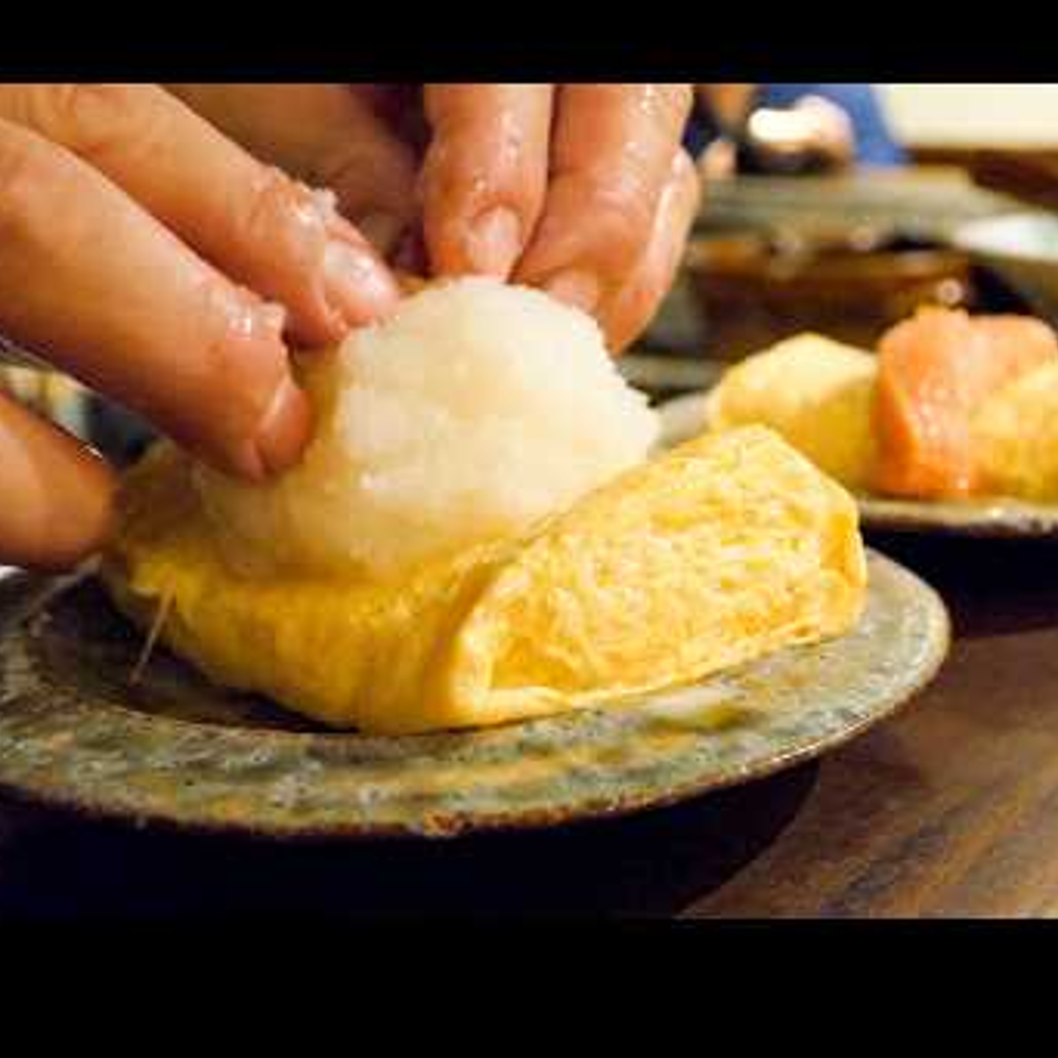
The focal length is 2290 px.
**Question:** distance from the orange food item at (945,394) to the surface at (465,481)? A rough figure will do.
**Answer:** 171 mm.

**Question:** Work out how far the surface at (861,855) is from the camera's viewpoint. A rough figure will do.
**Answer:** 428 mm.

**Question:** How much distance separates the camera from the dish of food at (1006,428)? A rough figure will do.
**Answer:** 577 mm.

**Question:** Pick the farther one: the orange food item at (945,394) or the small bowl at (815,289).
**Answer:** The small bowl.

